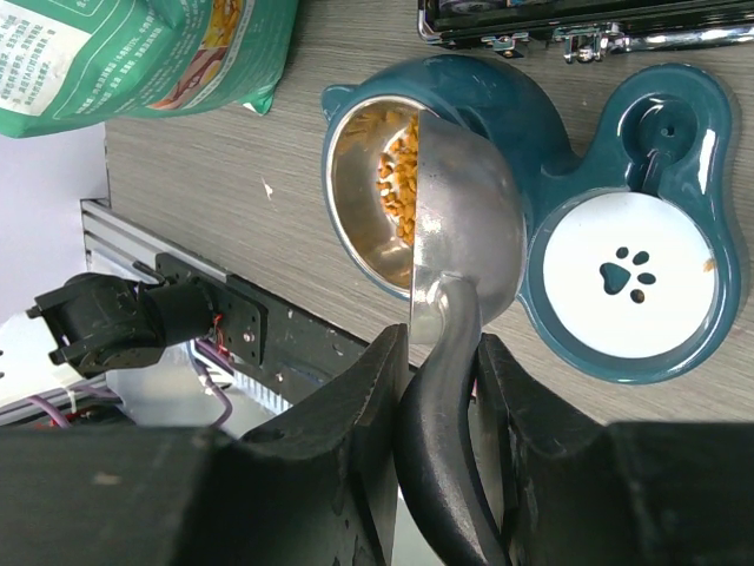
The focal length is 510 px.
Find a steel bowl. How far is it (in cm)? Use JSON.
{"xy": [364, 135], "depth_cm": 31.4}
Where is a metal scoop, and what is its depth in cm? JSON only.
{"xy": [469, 265], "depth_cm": 16.5}
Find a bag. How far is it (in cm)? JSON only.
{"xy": [59, 64], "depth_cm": 21.9}
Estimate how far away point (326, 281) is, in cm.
45.1
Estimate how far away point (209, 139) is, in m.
0.51
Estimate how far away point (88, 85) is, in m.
0.23
